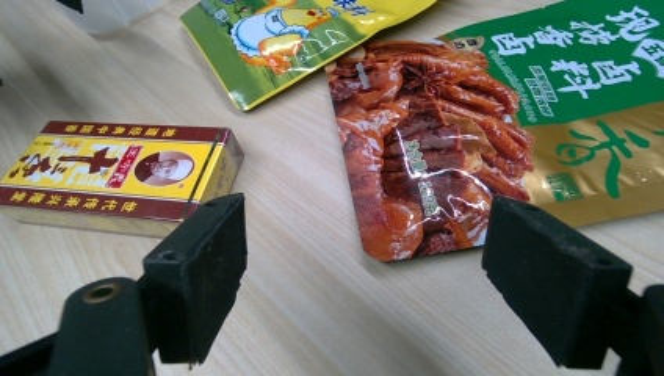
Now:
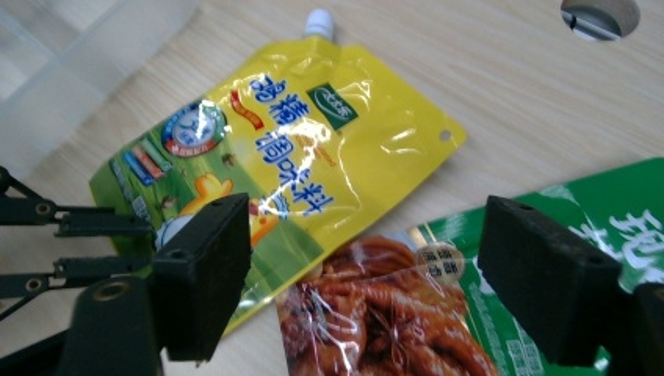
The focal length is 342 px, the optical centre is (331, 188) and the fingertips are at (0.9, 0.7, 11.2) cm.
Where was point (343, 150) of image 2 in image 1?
out of view
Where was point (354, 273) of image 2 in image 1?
[391, 54]
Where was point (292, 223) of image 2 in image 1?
[342, 19]
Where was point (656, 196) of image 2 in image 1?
out of view
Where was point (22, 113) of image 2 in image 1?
out of view
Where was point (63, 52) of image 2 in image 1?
out of view
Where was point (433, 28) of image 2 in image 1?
out of view
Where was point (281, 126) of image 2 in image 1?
out of view
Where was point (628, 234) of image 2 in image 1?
[623, 23]
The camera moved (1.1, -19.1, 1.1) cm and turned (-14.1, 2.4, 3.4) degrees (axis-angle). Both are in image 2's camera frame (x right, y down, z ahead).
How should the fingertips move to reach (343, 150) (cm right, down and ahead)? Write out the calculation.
In image 1: out of view, so can't triangulate
Depth ≈ 21.0 cm
Right of the camera = (x − centre x) × depth / focal length = (343 − 331) × 21.0 / 342 = 0.7 cm
Down from the camera = (y − centre y) × depth / focal length = (150 − 188) × 21.0 / 342 = -2.3 cm
Offset = (right, down, depth) − fingertips = (0.7, -2.3, 21.0) − (0.9, 0.7, 11.2) = (-0.2, -3.0, 9.8) cm
Between the fingers? no
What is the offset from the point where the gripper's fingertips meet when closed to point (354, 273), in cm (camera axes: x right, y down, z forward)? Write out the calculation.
In image 1: (391, 54)
Lens distortion: small
With the camera's turn undone = (391, 54) rotated by (14.1, -2.4, -3.4) degrees = (372, -58)
Shift in y = -58 − 273 = -331 px
Pixels from centre = -58 − 188 = -246 px
Depth = (focal length × move down − pixels from centre × move ahead) / shift = (342 × (-19.1) − (-246) × 1.1) / (-331) = (-6532.2 − (-270.6)) / (-331) = -6261.6 / (-331) = 18.9 cm
Right of the camera = (x − centre x) × depth / focal length = (354 − 331) × 18.9 / 342 = 1.3 cm
Down from the camera = (y − centre y) × depth / focal length = (273 − 188) × 18.9 / 342 = 4.7 cm
Offset = (right, down, depth) − fingertips = (1.3, 4.7, 18.9) − (0.9, 0.7, 11.2) = (0.4, 4.0, 7.7) cm
Between the fingers? no
